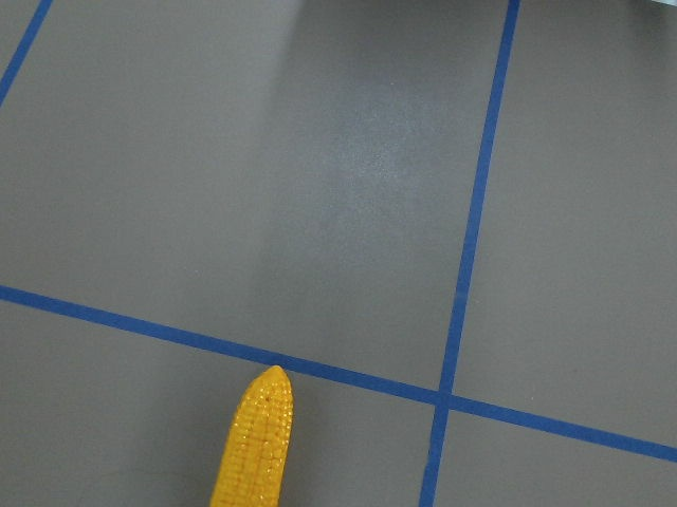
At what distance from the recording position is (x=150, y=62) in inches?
16.04

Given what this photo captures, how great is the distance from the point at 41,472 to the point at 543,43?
51.8 cm

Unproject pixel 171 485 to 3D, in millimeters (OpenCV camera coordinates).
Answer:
(-113, 159, 330)

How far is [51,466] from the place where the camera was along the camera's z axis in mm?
329

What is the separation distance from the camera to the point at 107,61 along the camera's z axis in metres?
0.406

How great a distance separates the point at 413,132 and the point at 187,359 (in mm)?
251

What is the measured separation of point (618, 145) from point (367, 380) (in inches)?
11.34

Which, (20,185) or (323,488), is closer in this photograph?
(323,488)

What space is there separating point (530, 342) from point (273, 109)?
274 millimetres

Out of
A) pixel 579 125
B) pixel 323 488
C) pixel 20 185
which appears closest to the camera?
pixel 323 488

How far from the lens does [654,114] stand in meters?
0.419

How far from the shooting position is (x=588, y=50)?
43.3 centimetres

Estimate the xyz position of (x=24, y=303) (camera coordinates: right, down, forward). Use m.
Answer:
(-0.228, 0.038, 0.354)

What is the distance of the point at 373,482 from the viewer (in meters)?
0.337

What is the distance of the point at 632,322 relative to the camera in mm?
374

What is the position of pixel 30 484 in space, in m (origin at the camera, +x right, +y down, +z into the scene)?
(-0.207, 0.156, 0.325)

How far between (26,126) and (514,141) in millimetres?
395

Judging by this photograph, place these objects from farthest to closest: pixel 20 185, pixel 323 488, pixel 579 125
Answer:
pixel 579 125, pixel 20 185, pixel 323 488

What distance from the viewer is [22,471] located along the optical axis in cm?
32.7

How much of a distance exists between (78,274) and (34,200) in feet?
0.231

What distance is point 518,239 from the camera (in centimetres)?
38.5

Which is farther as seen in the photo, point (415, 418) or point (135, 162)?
point (135, 162)
